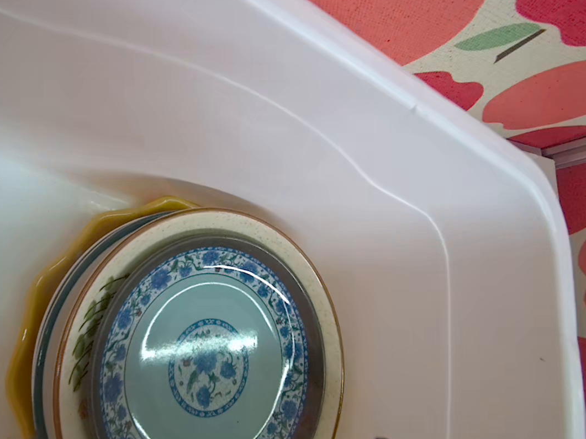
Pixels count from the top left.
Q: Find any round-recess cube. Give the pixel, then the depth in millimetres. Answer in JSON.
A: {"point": null, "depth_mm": null}
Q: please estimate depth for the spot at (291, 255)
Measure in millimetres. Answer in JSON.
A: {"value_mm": 245}
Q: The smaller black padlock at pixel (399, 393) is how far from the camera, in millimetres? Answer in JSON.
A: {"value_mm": null}
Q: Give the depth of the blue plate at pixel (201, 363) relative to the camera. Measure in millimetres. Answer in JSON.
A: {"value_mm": 211}
